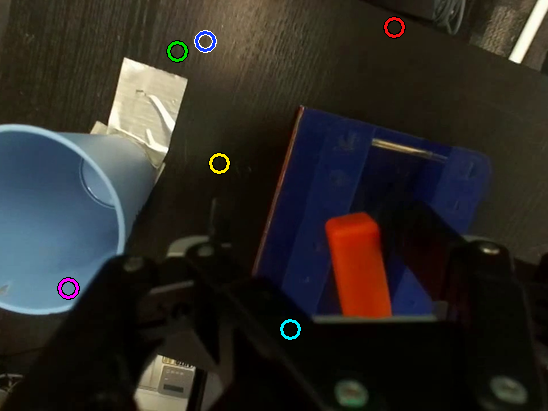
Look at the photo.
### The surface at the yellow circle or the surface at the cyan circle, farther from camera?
the surface at the yellow circle

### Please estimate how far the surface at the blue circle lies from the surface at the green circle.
0.8 inches

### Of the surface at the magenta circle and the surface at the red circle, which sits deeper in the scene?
the surface at the red circle

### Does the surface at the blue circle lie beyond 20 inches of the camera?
no

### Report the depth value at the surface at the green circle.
11.4 inches

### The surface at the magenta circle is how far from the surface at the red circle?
10.4 inches

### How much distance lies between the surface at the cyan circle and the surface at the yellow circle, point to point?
9.3 inches

